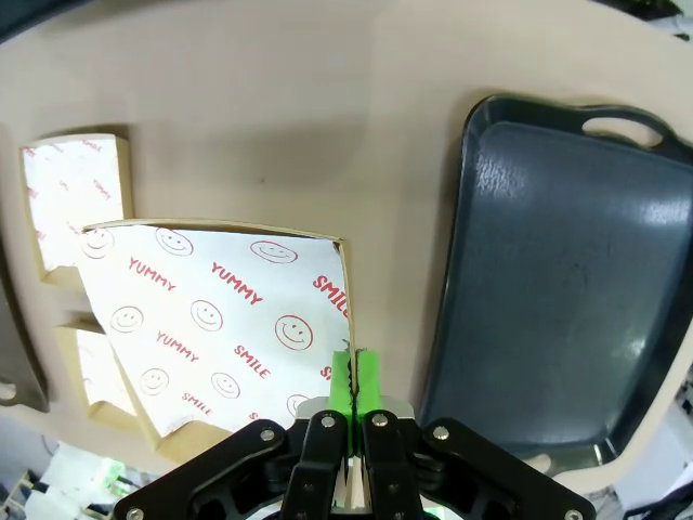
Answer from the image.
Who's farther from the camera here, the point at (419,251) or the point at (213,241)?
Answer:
the point at (419,251)
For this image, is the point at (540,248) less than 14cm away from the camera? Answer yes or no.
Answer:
no
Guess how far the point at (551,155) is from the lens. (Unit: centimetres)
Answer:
27.3cm
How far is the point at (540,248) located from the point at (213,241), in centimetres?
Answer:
26.9cm
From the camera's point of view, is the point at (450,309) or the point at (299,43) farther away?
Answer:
the point at (450,309)
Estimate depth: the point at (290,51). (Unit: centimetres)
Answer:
25.4cm
